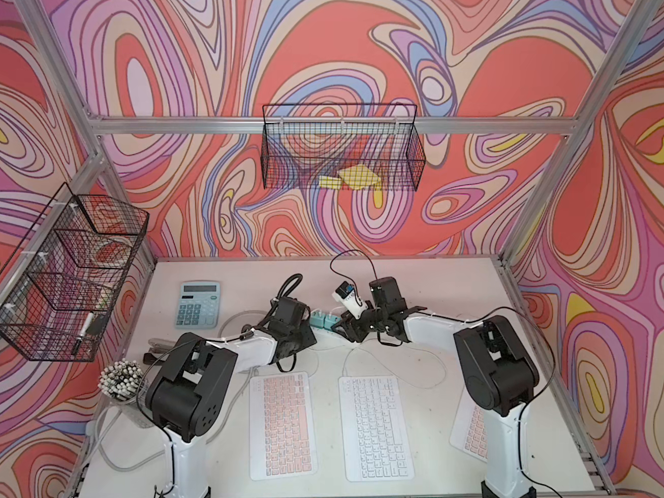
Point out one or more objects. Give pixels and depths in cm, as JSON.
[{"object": "middle white keyboard", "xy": [376, 436], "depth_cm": 86.4}, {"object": "yellow sticky notes", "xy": [359, 175], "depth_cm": 92.6}]
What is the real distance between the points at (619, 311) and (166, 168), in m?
1.150
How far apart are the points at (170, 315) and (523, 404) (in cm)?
90.3
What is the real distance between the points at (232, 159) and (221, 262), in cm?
36.7
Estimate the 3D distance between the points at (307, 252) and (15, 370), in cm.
83.4
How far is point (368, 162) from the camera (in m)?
1.029
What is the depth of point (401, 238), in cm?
121.7
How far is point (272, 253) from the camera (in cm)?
126.1
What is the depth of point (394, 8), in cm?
76.9
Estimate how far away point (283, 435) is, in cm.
86.5
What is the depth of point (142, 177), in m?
1.033
